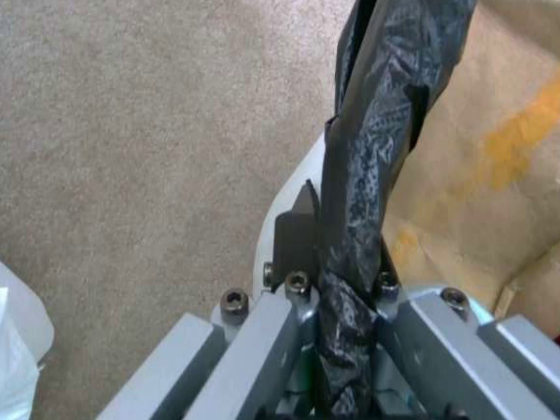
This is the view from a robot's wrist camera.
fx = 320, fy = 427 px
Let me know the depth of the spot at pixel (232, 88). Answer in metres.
It's 0.460 metres away.
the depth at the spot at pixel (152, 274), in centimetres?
It's about 36.9 centimetres away.
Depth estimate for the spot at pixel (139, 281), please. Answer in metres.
0.362 metres or so.
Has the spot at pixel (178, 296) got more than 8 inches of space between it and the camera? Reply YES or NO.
YES
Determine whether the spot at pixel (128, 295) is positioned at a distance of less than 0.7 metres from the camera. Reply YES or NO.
YES
